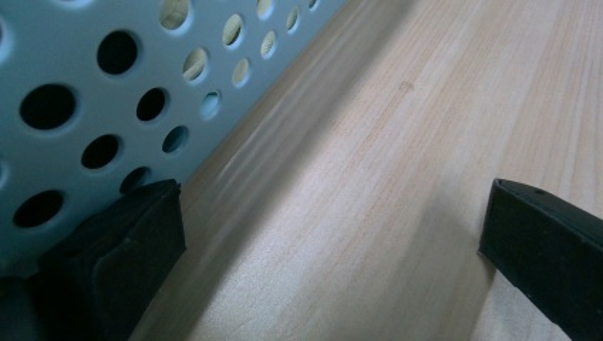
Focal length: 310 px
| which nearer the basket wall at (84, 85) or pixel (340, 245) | the basket wall at (84, 85) |
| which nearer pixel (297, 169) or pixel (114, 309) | pixel (114, 309) |
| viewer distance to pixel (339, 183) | 4.1 inches |
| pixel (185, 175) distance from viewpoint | 3.9 inches |
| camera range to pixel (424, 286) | 3.5 inches |
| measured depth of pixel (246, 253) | 3.6 inches |
